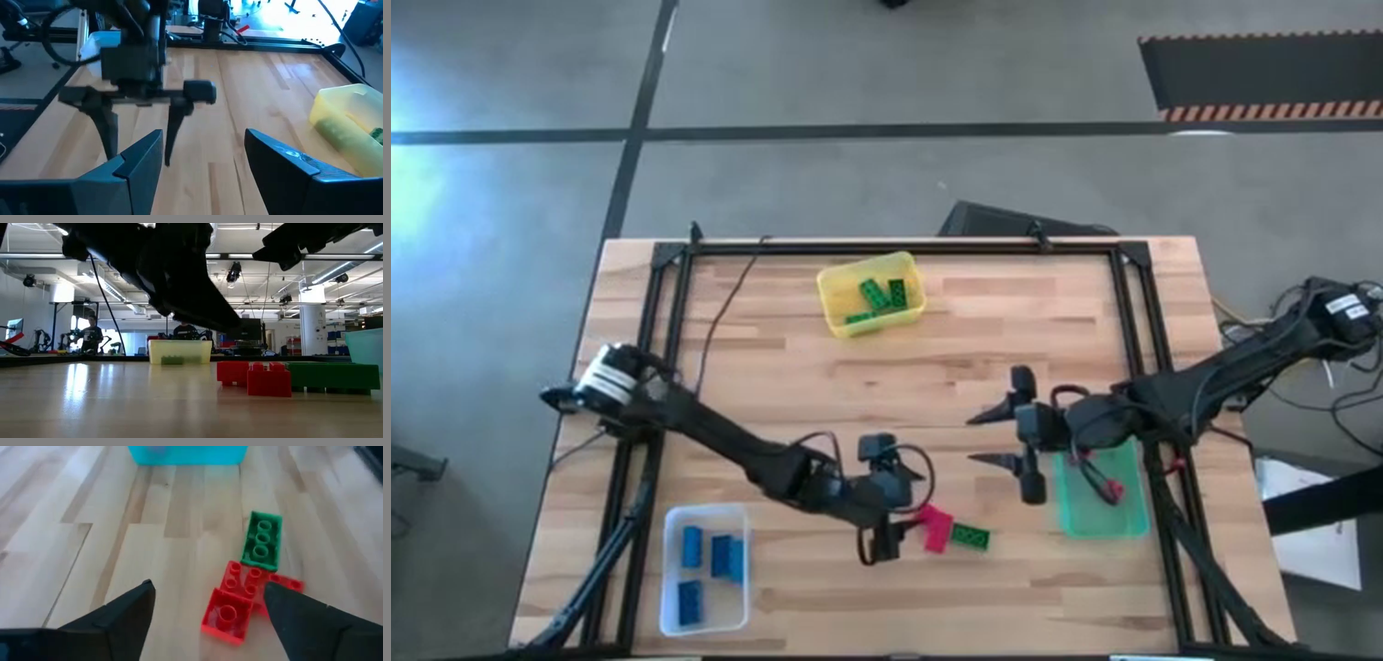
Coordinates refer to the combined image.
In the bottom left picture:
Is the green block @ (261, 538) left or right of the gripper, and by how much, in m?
0.055 m to the right.
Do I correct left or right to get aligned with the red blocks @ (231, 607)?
Right.
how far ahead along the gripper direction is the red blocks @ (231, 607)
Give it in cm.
About 3.0 cm.
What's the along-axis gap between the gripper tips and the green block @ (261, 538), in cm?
About 8.2 cm.
